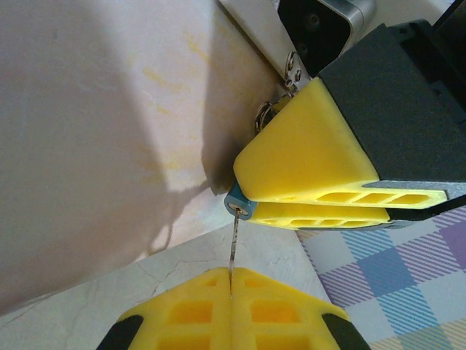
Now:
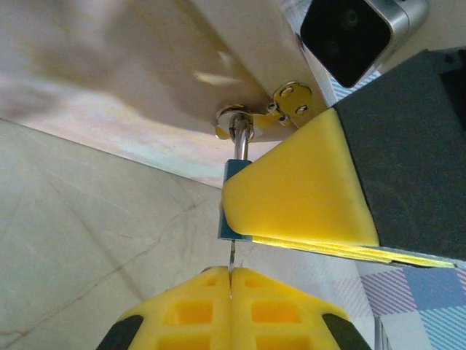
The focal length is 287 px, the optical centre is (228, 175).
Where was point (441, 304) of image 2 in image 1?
[393, 288]
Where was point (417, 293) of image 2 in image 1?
[372, 281]
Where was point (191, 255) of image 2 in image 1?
[96, 291]
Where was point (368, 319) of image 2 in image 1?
hidden
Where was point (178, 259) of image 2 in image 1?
[81, 296]
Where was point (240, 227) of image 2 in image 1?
moved
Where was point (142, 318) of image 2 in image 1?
on the gripper
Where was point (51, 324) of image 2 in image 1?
out of view
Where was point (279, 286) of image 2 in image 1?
on the gripper
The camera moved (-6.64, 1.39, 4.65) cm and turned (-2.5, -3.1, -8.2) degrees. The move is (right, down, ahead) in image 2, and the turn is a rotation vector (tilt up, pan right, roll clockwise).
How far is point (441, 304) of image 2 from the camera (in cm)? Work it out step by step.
Same point in image 1: (393, 288)
Lens distortion: small
Corrected for the turn = (393, 288) rotated by (2.5, 3.1, 8.2) degrees = (394, 301)
Parallax in x = 394 - 441 = -47 px
Pixels from centre = 394 - 228 = 166 px
Depth = (focal length * move right - pixels from centre * move ahead) / parallax = (287 * (-6.64) - 166 * 4.65) / (-47) = (-1905.68 - 771.9) / (-47) = -2677.58 / (-47) = 57.0 cm
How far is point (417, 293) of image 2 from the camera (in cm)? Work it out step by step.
Same point in image 1: (372, 281)
Lens distortion: small
Corrected for the turn = (372, 281) rotated by (2.5, 3.1, 8.2) degrees = (373, 290)
Parallax in x = 373 - 417 = -44 px
Pixels from centre = 373 - 228 = 145 px
Depth = (focal length * move right - pixels from centre * move ahead) / parallax = (287 * (-6.64) - 145 * 4.65) / (-44) = (-1905.68 - 674.25) / (-44) = -2579.93 / (-44) = 58.6 cm
